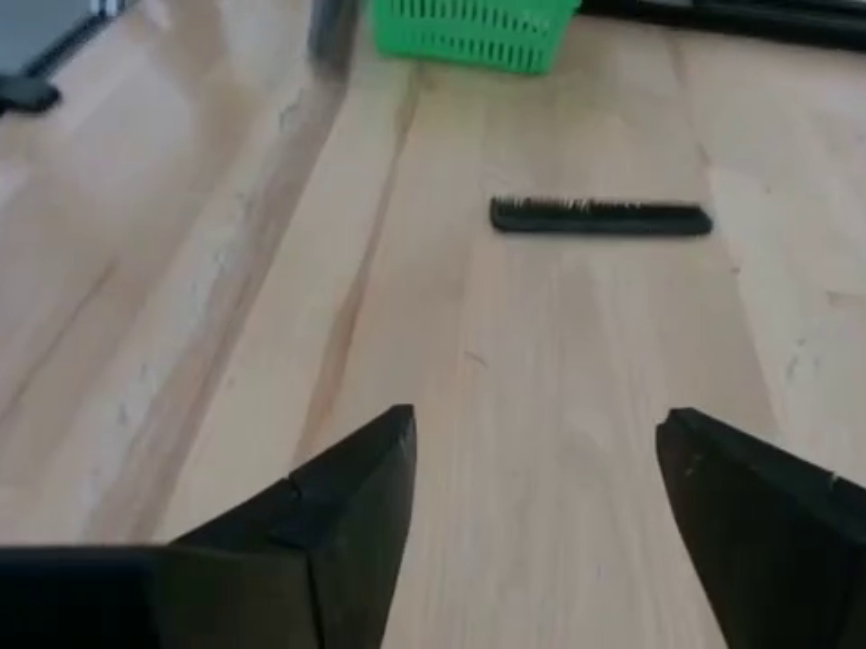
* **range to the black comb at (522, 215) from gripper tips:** 22.4 centimetres
